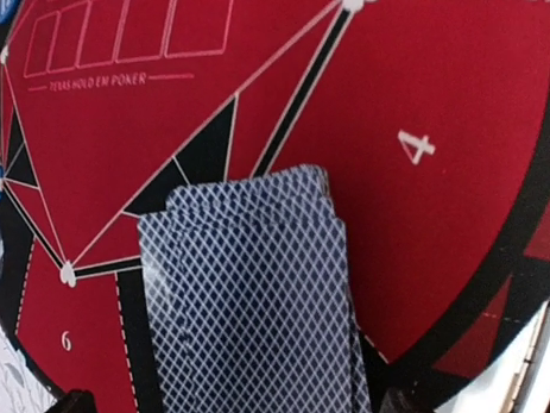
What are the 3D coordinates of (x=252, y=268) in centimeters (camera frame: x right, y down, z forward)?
(-0.7, 1.9, 12.6)

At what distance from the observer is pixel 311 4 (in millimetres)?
142

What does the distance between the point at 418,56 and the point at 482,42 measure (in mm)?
23

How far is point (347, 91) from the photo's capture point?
13.7cm

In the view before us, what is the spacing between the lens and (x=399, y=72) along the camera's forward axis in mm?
128

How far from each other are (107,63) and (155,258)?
12.0cm

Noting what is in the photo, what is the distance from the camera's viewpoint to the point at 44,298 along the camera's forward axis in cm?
22.7

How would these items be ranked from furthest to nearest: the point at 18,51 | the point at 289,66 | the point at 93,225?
the point at 18,51, the point at 93,225, the point at 289,66

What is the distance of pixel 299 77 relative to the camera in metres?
0.14

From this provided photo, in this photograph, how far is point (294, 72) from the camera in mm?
146

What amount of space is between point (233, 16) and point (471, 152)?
0.11 meters

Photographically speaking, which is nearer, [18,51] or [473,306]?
[473,306]

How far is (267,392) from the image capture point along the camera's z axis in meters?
0.12

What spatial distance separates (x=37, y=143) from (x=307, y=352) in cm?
21.7

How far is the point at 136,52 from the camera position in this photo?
187mm

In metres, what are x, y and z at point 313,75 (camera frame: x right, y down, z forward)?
(0.014, -0.048, 0.143)

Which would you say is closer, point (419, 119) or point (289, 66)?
point (419, 119)

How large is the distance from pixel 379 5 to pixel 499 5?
43mm

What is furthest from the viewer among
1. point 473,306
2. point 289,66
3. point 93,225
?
point 93,225

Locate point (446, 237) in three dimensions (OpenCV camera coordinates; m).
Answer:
(0.054, 0.010, 0.121)

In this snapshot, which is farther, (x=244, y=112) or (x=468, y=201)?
(x=244, y=112)

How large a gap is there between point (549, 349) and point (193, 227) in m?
0.13

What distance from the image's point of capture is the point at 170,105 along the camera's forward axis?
175 mm
